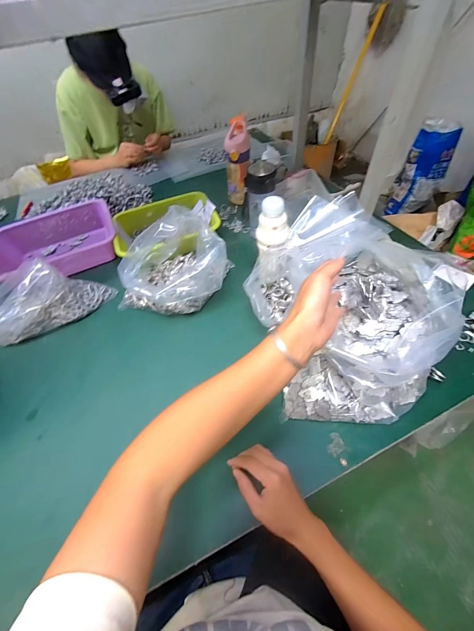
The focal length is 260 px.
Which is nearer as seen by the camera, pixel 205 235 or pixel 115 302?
pixel 205 235

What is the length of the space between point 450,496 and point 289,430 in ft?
3.16

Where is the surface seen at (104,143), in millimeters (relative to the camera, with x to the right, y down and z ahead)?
(-517, -670, 1013)

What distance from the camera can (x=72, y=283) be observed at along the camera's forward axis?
605mm

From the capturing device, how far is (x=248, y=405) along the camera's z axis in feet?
0.86

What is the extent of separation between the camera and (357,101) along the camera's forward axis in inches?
81.76

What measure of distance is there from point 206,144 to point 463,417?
1310mm

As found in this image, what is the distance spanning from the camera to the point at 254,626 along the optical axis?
0.761 ft

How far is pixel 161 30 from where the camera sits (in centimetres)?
143.4

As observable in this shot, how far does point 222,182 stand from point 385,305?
740 mm

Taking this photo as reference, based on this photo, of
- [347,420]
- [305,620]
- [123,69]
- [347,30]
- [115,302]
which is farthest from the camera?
[347,30]

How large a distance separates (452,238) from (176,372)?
1.48 meters

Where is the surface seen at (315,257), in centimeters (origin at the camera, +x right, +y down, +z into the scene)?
(12.9, -9.4, 42.6)

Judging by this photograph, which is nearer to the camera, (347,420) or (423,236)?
(347,420)

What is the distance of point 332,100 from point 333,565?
8.860 feet

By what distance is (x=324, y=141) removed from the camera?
202.0cm

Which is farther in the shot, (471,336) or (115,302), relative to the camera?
(115,302)

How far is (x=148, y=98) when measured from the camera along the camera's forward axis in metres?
1.00

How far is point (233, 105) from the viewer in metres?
1.77

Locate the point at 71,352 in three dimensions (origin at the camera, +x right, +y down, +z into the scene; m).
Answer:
(-0.345, 0.077, 0.544)

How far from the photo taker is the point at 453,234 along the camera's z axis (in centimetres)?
128.7

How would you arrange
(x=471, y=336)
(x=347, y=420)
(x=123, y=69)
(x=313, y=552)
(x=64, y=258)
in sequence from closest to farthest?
(x=313, y=552) < (x=347, y=420) < (x=471, y=336) < (x=64, y=258) < (x=123, y=69)

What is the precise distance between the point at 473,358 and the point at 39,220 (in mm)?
1115
